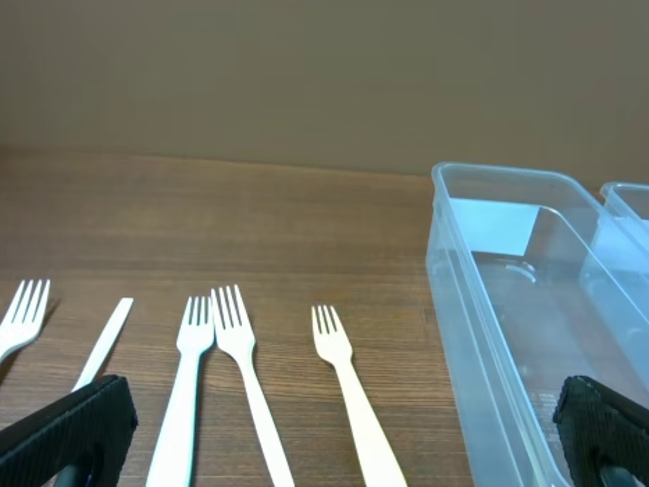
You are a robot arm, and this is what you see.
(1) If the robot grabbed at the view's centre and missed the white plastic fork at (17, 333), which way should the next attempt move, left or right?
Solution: Left
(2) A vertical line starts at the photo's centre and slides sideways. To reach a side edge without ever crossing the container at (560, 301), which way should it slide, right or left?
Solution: Left
